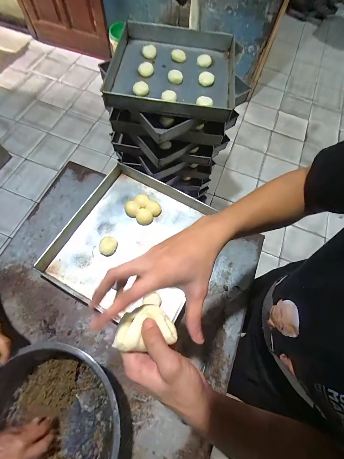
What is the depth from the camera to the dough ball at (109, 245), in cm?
72.9
